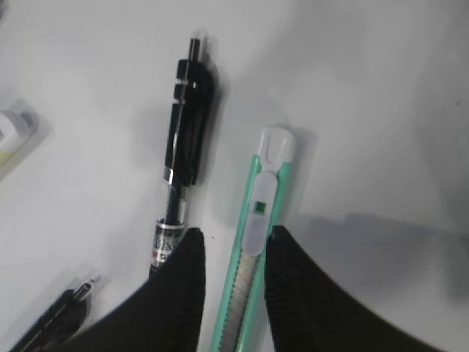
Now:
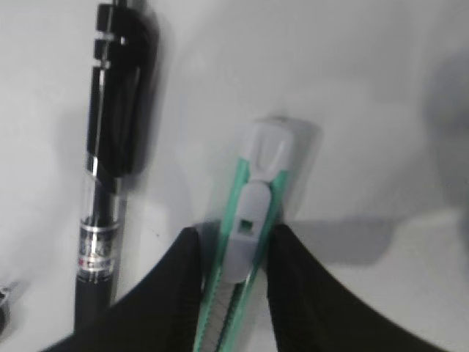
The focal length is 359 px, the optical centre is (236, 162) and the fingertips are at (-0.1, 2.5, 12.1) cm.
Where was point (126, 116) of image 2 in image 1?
[194, 140]
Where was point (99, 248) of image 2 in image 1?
[170, 242]
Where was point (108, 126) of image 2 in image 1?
[181, 146]
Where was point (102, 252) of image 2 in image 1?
[171, 246]
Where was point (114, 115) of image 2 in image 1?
[186, 139]
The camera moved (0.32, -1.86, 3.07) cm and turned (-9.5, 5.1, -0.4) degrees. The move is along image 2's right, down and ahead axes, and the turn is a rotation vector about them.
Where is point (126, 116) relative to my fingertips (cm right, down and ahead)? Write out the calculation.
In image 1: (194, 140)
Lens distortion: small
Corrected for the turn = (194, 140) rotated by (9.5, -5.1, 0.4) degrees = (160, 78)
Parallax in y = 78 - 116 = -38 px
Pixels from centre = 78 - 162 = -84 px
Depth = (focal length · move down - pixels from centre · move ahead) / parallax = (359 · (-1.86) - (-84) · 3.07) / (-38) = (-667.74 - (-257.88)) / (-38) = -409.86 / (-38) = 10.8 cm
Right of the camera = (x - centre x) · depth / focal length = (126 - 236) · 10.8 / 359 = -3.3 cm
Down from the camera = (y - centre y) · depth / focal length = (116 - 162) · 10.8 / 359 = -1.4 cm
From the fingertips = (right, down, depth) - fingertips = (-3.3, -1.4, 10.8) - (-0.1, 2.5, 12.1) = (-3.2, -3.9, -1.3) cm
Between the fingers? no
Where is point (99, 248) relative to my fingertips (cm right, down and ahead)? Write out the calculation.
In image 1: (170, 242)
Lens distortion: small
Corrected for the turn = (170, 242) rotated by (9.5, -5.1, 0.4) degrees = (138, 182)
Parallax in y = 182 - 248 = -66 px
Pixels from centre = 182 - 162 = 20 px
Depth = (focal length · move down - pixels from centre · move ahead) / parallax = (359 · (-1.86) - 20 · 3.07) / (-66) = (-667.74 - 61.4) / (-66) = -729.14 / (-66) = 11.0 cm
Right of the camera = (x - centre x) · depth / focal length = (99 - 236) · 11.0 / 359 = -4.2 cm
Down from the camera = (y - centre y) · depth / focal length = (248 - 162) · 11.0 / 359 = 2.6 cm
From the fingertips = (right, down, depth) - fingertips = (-4.2, 2.6, 11.0) - (-0.1, 2.5, 12.1) = (-4.1, 0.1, -1.1) cm
Between the fingers? maybe
